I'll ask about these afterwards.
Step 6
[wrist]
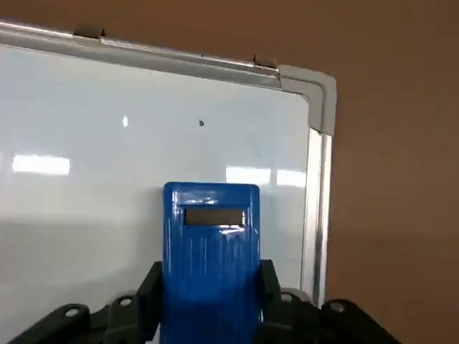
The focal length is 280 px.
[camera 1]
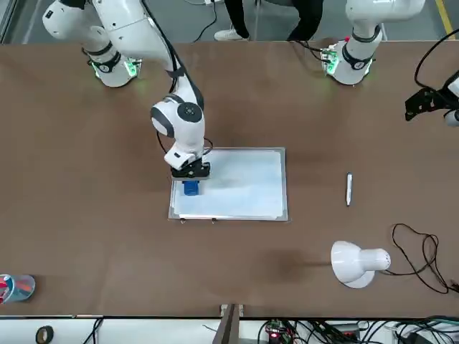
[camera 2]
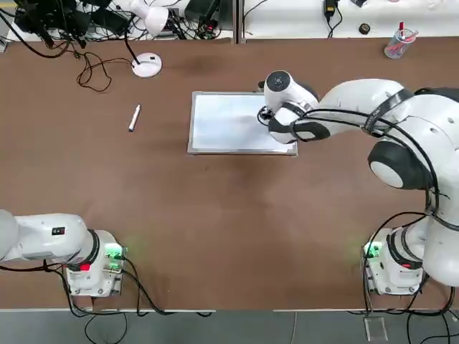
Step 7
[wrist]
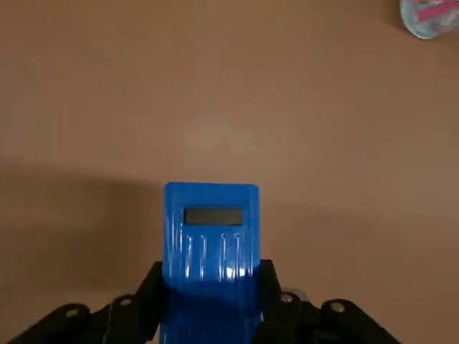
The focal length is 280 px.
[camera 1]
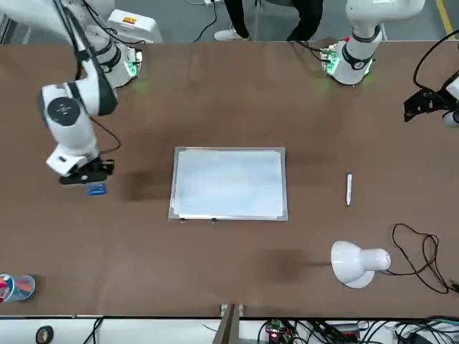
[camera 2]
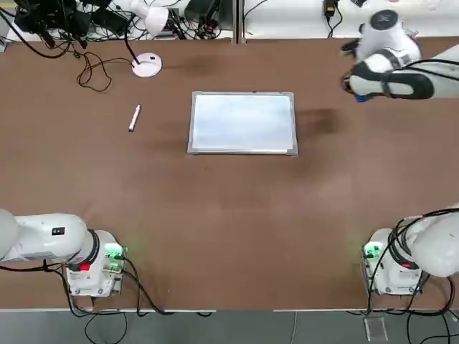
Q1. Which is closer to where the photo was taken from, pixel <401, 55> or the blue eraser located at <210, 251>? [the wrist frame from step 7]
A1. The blue eraser located at <210, 251>

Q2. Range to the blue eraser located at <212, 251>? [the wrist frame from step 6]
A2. ~13.5 cm

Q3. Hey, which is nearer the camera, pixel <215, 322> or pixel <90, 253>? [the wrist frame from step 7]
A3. Pixel <215, 322>

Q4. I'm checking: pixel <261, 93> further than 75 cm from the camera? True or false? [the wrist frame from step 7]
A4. False

